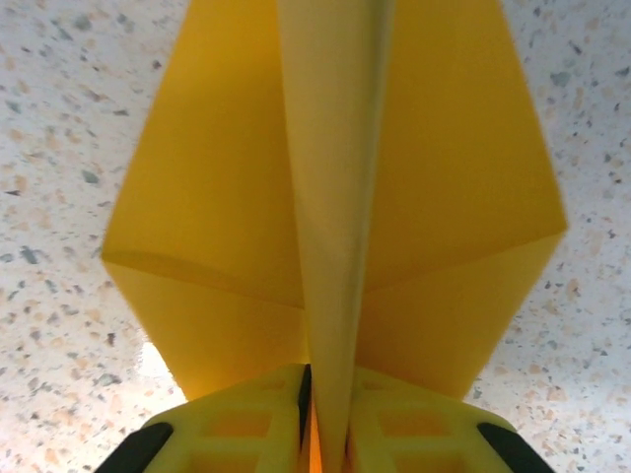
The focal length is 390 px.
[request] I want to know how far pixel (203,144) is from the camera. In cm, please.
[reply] around 9.2 cm
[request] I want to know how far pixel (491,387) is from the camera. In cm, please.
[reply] around 10.4 cm
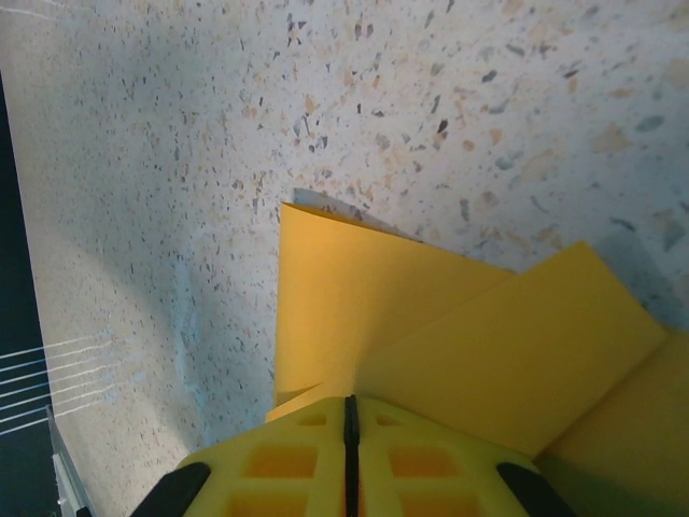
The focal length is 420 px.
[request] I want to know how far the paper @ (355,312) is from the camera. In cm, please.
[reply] around 9.1 cm
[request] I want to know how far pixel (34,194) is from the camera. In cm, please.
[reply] around 41.1 cm
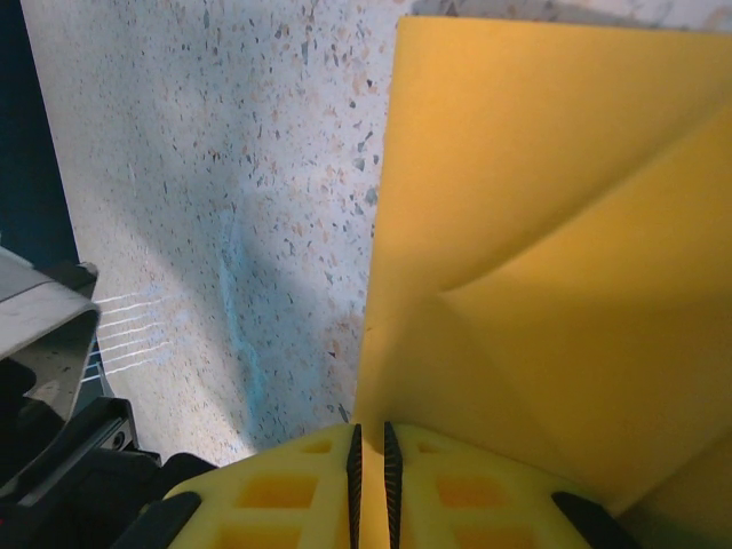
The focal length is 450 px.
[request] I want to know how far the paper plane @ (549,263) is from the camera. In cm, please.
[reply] around 6.0 cm
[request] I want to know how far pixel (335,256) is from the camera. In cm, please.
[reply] around 10.4 cm
